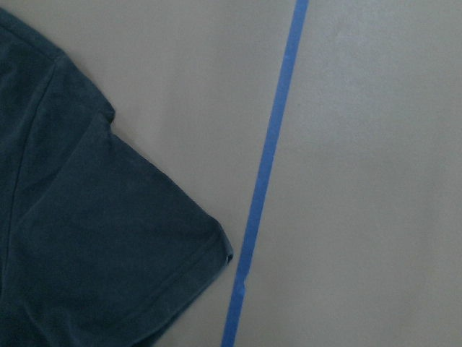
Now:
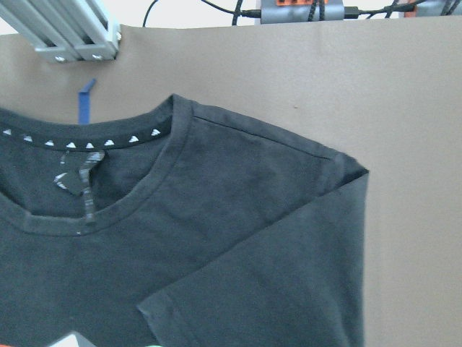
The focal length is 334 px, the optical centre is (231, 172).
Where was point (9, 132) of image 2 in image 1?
out of view
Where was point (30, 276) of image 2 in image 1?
out of view
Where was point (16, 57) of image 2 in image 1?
out of view
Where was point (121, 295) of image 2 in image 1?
out of view
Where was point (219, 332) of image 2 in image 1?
out of view
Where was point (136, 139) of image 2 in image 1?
out of view
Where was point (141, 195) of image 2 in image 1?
out of view
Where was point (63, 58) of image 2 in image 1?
out of view
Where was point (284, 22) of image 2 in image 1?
out of view
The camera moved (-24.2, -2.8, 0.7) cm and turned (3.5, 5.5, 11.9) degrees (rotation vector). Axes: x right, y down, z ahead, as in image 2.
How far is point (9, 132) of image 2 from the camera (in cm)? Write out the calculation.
In image 1: out of view, so can't triangulate
Depth by eye ≈ 29.1 cm
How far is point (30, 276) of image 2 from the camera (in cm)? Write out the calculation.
In image 1: out of view, so can't triangulate
Depth by eye ≈ 27.1 cm
